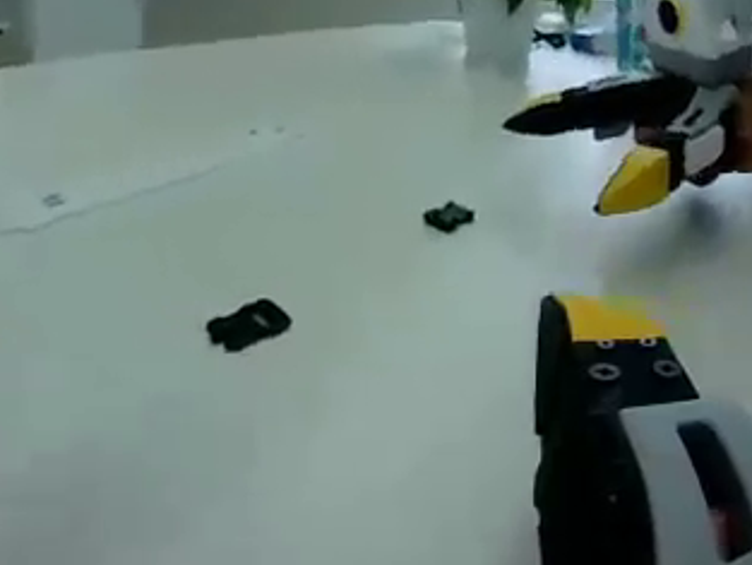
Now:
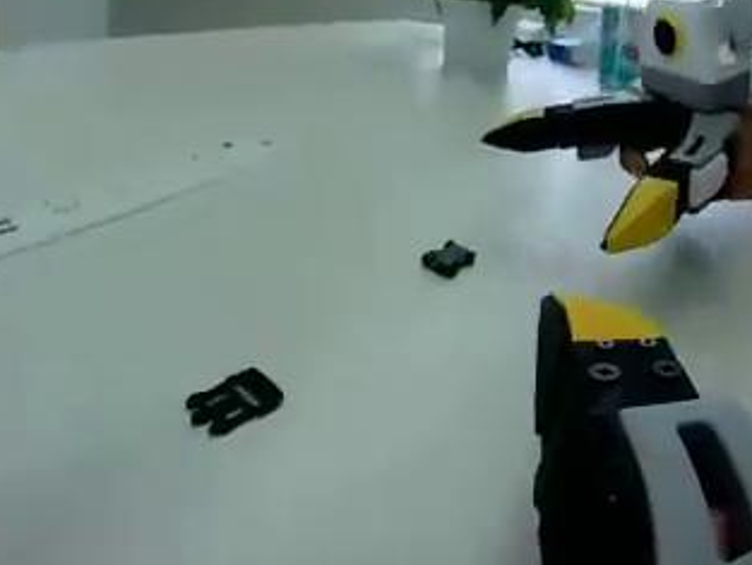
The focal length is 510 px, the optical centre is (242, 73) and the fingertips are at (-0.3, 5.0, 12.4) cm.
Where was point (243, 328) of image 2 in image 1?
[255, 274]
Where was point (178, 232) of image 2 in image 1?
[200, 202]
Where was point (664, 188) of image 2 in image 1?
[656, 156]
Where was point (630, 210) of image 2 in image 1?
[623, 176]
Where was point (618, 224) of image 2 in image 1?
[610, 189]
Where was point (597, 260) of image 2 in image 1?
[599, 223]
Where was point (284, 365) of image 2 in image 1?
[292, 301]
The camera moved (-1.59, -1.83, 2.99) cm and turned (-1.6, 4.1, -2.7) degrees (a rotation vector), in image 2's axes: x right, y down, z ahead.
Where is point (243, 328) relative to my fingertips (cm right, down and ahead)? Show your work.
In image 1: (255, 274)
Lens distortion: too large to triangulate
Depth ≈ 19.9 cm
Right of the camera ≈ 0.1 cm
Down from the camera ≈ 10.9 cm
From the fingertips = (right, down, depth) - fingertips = (0.1, 10.9, 19.9) - (-0.3, 5.0, 12.4) = (0.4, 5.9, 7.5) cm
Would closing now pinch that exact spot? no
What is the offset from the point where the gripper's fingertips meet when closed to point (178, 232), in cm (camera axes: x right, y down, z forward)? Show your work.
In image 1: (200, 202)
Lens distortion: small
Without the rotation = (200, 202) rotated by (1.6, -4.1, 2.7) degrees = (158, 185)
Disparity in y = 185 - 232 = -47 px
Pixels from centre = 185 - 73 = 112 px
Depth = (focal length * move down - pixels from centre * move ahead) / disparity = (510 * (-1.83) - 112 * 2.99) / (-47) = (-933.3 - 334.88) / (-47) = -1268.18 / (-47) = 27.0 cm
Right of the camera ≈ -3.5 cm
Down from the camera ≈ 8.7 cm
From the fingertips = (right, down, depth) - fingertips = (-3.5, 8.7, 27.0) - (-0.3, 5.0, 12.4) = (-3.2, 3.7, 14.6) cm
Would closing now pinch that exact spot? no
